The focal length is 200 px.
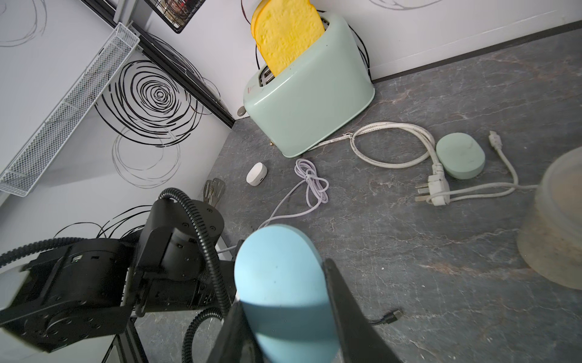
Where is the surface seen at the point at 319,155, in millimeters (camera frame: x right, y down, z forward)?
(76, -55, 505)

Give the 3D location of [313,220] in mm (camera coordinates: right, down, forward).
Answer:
(50, 76, 409)

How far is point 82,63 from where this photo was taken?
1.791 feet

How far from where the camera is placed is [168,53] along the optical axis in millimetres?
689

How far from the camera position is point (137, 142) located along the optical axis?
0.652 m

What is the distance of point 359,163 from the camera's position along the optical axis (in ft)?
1.453

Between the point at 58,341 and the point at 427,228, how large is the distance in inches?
17.49

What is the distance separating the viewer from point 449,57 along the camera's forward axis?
0.441 meters

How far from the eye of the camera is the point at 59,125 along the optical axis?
0.499m

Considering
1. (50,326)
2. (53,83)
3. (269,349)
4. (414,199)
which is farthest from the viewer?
(53,83)

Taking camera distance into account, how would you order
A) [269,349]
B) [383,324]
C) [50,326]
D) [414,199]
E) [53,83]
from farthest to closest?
[53,83] → [414,199] → [383,324] → [50,326] → [269,349]

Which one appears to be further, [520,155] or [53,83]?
[53,83]

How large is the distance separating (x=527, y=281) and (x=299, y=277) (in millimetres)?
345

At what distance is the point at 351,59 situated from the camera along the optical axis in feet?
1.332

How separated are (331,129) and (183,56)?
1.966ft

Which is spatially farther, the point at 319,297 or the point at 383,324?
the point at 383,324

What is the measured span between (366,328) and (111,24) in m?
0.864

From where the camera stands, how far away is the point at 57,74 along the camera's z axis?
51.3 cm

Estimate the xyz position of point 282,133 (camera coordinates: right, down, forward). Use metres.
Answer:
(-0.014, -0.098, 0.465)

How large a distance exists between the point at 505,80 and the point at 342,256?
397mm

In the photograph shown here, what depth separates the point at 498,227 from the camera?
290 millimetres

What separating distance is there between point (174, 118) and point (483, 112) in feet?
2.751

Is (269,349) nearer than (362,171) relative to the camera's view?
Yes
